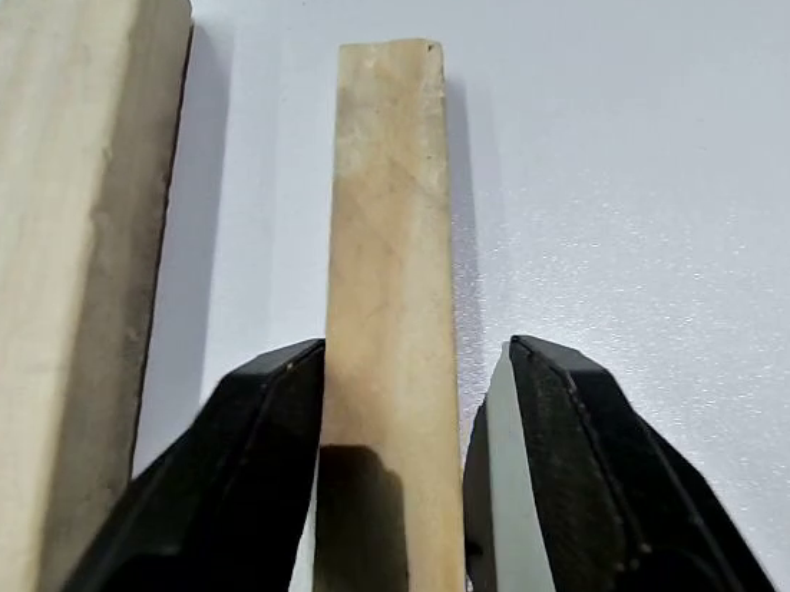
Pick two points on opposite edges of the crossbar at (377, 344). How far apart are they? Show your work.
Actual span ≈ 2.8 cm
Endpoints: (326, 344), (455, 344)
Span in the image = 455 - 326 = 129 px
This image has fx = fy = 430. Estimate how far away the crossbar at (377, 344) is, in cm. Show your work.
Distance from the camera = focal length · actual span / span in the image = 430 · 2.8 / 129 = 9.3 cm
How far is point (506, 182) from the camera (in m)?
0.122
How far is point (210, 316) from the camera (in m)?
0.117
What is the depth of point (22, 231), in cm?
10.4
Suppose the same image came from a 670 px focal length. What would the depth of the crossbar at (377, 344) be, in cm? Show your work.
Distance from the camera = focal length · actual span / span in the image = 670 · 2.8 / 129 = 14.5 cm
